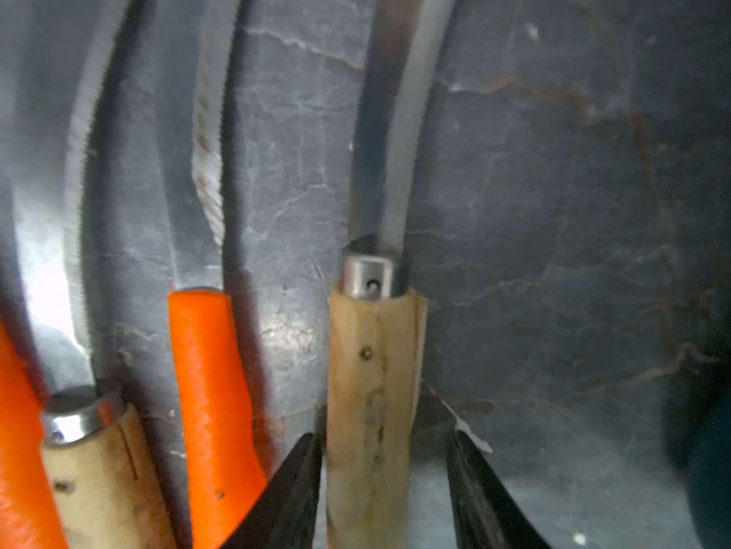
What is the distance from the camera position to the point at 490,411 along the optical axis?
0.090 metres

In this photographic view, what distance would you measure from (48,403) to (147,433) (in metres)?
0.027

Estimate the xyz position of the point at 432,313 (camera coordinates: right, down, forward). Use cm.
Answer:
(1.9, 1.0, 8.4)

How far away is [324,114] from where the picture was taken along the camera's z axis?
74mm

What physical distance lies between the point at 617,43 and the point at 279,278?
3.75 inches

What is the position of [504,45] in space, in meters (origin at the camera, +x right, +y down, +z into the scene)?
(0.031, -0.048, 0.066)

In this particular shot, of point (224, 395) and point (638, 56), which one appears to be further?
point (224, 395)

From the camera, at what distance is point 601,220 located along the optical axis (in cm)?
7.3

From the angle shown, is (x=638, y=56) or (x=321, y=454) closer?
(x=638, y=56)

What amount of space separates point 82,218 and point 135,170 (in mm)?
20

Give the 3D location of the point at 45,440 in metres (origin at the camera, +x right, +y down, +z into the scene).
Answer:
(-0.086, 0.042, 0.089)

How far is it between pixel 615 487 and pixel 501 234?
0.286 feet

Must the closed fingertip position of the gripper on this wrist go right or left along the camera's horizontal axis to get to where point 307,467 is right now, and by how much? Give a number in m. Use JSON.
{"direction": "left", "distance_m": 0.022}

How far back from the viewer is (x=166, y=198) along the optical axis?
83mm

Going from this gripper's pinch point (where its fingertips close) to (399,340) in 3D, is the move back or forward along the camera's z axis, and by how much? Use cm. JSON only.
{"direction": "back", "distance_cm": 2.5}

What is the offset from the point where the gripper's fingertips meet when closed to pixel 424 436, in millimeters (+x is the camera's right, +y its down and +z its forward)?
(12, -3, 0)

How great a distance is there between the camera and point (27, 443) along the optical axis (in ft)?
0.331

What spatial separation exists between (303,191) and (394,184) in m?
0.023

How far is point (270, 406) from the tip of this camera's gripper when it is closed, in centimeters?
3.8

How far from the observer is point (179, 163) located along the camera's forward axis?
80mm

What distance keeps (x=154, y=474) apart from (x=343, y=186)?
10.5cm

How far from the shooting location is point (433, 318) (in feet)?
0.278

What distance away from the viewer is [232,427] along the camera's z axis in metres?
0.089

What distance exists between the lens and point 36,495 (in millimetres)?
103

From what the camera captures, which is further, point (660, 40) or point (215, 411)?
point (215, 411)
